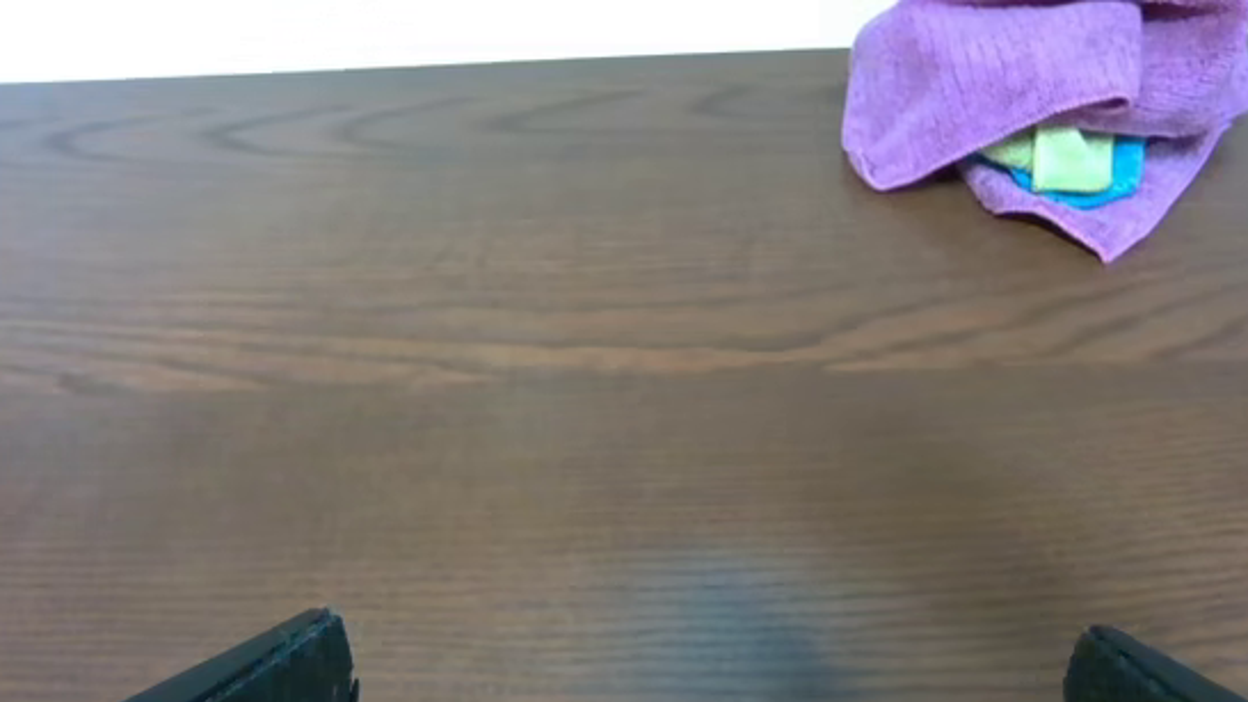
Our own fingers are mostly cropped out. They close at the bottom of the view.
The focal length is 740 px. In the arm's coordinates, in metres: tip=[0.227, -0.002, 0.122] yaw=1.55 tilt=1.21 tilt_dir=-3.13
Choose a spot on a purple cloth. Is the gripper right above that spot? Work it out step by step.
Purple cloth: pixel (977, 69)
Going straight down, the gripper lands: below the picture
Error right in the picture: about 0.133 m
Error up in the picture: about 0.352 m
Picture right, in the arm's axes = (cos(yaw), sin(yaw)) = (cos(1.55), sin(1.55)) = (0.021, 1.000)
Picture up, in the arm's axes = (-sin(yaw), cos(yaw)) = (-1.000, 0.021)
Move = error right * picture right + error up * picture up = 0.133 * (0.021, 1.000) + 0.352 * (-1.000, 0.021) = (-0.349, 0.140) m
Target = tip + move = (0.227, -0.002) + (-0.349, 0.140) = (-0.122, 0.138) m
Distance to move = sqrt((-0.349)^2 + 0.140^2) = 0.376 m
Lined up (within 0.02 m)? 0.376 >= 0.02, so no
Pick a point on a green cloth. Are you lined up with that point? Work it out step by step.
Green cloth: pixel (1064, 152)
Going straight down, the gripper lands: below the picture
Error right in the picture: about 0.171 m
Error up in the picture: about 0.315 m
Picture right, in the arm's axes = (cos(yaw), sin(yaw)) = (cos(1.55), sin(1.55)) = (0.021, 1.000)
Picture up, in the arm's axes = (-sin(yaw), cos(yaw)) = (-1.000, 0.021)
Move = error right * picture right + error up * picture up = 0.171 * (0.021, 1.000) + 0.315 * (-1.000, 0.021) = (-0.311, 0.178) m
Target = tip + move = (0.227, -0.002) + (-0.311, 0.178) = (-0.084, 0.176) m
Distance to move = sqrt((-0.311)^2 + 0.178^2) = 0.358 m
Lined up (within 0.02 m)? 0.358 >= 0.02, so no
